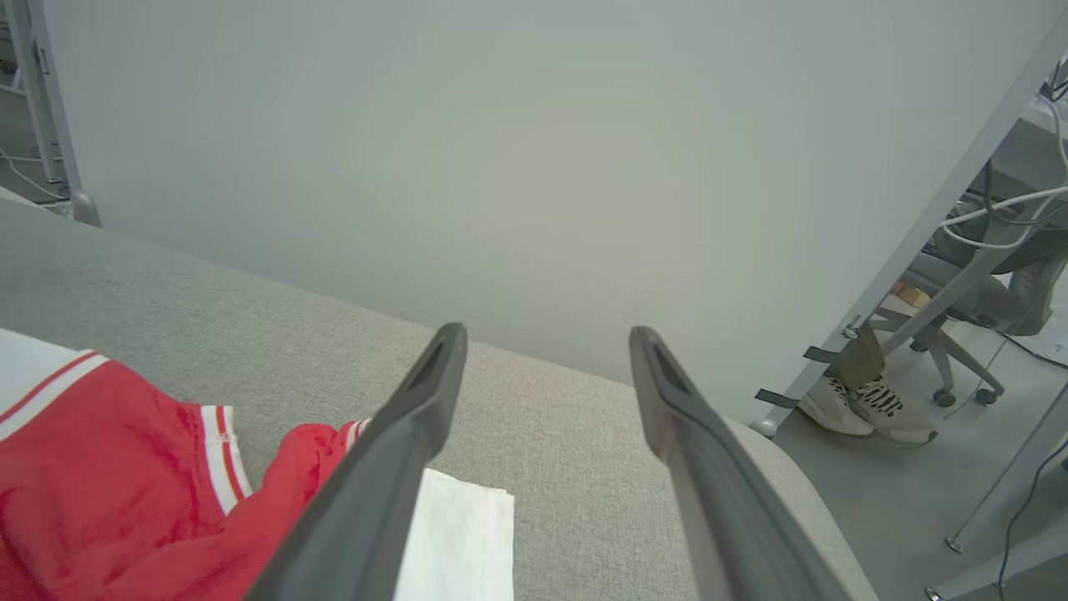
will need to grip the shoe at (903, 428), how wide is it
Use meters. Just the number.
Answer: 0.101
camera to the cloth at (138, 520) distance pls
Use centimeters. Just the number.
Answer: 18.3
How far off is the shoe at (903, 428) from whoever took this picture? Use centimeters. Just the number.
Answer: 101.5
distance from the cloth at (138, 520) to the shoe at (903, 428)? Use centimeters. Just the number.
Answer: 143.3
